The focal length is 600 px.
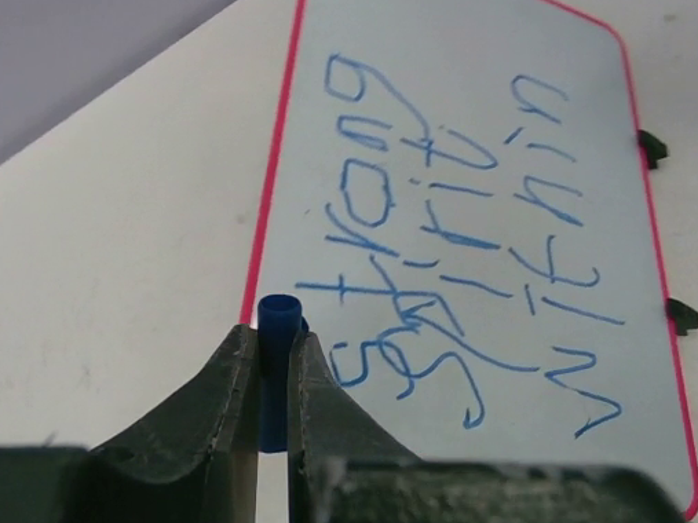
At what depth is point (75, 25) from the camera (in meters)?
0.594

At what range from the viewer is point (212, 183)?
57.3 centimetres

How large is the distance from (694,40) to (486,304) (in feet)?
1.307

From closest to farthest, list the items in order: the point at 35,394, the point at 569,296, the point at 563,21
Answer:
1. the point at 569,296
2. the point at 35,394
3. the point at 563,21

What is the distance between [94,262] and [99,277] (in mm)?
19

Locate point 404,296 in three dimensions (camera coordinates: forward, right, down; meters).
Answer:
(0.345, 0.031, 0.020)

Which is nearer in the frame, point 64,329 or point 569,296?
point 569,296

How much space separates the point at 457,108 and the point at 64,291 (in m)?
0.381

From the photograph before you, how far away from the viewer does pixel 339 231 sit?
1.130 ft

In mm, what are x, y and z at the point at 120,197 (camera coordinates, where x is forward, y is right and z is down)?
(579, -229, -64)

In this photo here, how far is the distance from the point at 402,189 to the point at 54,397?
341 mm

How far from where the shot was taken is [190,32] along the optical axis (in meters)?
0.696

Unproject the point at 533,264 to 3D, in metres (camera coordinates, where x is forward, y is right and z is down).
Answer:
(0.398, 0.119, 0.002)

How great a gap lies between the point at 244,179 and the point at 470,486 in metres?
0.556

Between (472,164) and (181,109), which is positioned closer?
(472,164)

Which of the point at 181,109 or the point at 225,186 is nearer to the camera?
the point at 225,186

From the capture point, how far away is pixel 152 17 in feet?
2.141

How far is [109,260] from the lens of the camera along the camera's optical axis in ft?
1.783

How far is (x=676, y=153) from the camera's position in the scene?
528mm

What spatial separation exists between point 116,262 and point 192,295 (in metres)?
0.089

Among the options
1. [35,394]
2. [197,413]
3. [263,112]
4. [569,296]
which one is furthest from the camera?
[263,112]

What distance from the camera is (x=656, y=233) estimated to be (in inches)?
18.22

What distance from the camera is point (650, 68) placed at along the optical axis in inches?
22.72
